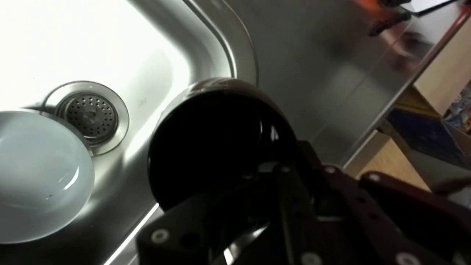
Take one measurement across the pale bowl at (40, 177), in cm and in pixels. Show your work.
Actual span ≈ 17.8 cm
Edges: (47, 113), (47, 236)
Apparent span = 236 − 113 = 123 px
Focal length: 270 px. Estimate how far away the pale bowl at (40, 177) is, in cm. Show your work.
Distance = focal length × actual span ÷ apparent span = 270 × 17.8 ÷ 123 = 39.1 cm
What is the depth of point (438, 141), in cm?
65.9
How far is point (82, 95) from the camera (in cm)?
39.8
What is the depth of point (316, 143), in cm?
34.1
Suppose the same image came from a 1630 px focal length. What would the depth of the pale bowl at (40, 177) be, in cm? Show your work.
Distance = focal length × actual span ÷ apparent span = 1630 × 17.8 ÷ 123 = 235.9 cm
